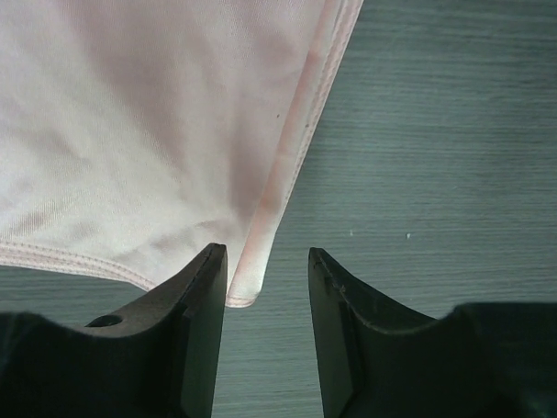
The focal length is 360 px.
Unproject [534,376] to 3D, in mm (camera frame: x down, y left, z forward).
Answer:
(14, -22, 31)

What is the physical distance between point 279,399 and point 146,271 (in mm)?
144

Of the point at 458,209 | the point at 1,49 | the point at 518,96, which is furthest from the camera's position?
the point at 458,209

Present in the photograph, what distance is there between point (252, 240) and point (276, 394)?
135 millimetres

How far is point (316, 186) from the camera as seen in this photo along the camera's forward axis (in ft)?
0.610

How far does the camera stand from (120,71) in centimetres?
14.9

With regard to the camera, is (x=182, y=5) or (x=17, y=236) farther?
(x=17, y=236)

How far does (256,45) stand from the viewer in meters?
0.151

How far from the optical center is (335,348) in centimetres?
8.9

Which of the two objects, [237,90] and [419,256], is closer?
[237,90]

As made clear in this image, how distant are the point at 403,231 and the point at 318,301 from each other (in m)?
0.108

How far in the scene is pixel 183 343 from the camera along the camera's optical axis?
0.252 feet

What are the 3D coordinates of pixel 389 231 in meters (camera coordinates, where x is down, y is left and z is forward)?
(0.013, -0.063, 0.205)

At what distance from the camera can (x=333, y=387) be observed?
0.092m

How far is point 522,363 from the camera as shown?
3.1cm

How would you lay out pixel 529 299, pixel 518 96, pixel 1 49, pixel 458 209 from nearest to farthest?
pixel 1 49, pixel 518 96, pixel 458 209, pixel 529 299

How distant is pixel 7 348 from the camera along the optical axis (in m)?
0.032

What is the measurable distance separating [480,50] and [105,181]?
18.4cm

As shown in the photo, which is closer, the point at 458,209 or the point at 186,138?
the point at 186,138

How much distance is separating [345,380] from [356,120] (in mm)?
126

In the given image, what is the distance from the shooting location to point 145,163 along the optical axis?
0.169m

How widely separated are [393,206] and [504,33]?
3.68 inches

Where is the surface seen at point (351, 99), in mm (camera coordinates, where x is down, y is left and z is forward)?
(-51, -34, 167)
